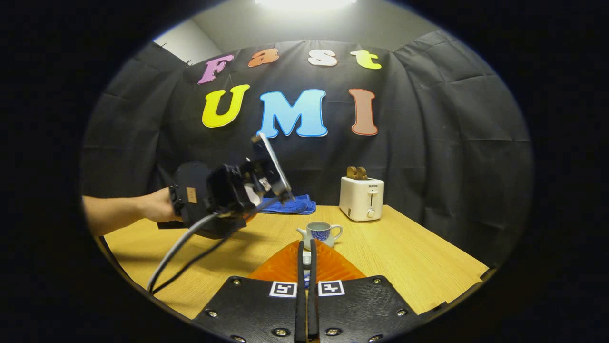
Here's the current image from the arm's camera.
**Question:** depth of pixel (x=254, y=93)
(Unit: metres) Number only.
**Answer:** 0.722

**Question:** From the camera, how far is pixel (x=380, y=177), in metres? Number only.
**Answer:** 0.742

**Question:** At what distance from the camera does pixel (x=380, y=231) appear, in metres? Number only.
**Answer:** 0.415

**Question:** How far are pixel (x=181, y=146) and pixel (x=380, y=231) from each other, in metres? Number only.
**Answer:** 1.117

**Question:** Does pixel (x=246, y=127) sit beyond the 1.4 m mark from the camera? Reply YES or NO.
**Answer:** NO

**Question:** From where this photo was taken, how far away is pixel (x=346, y=74), in metres? Number only.
**Answer:** 0.711

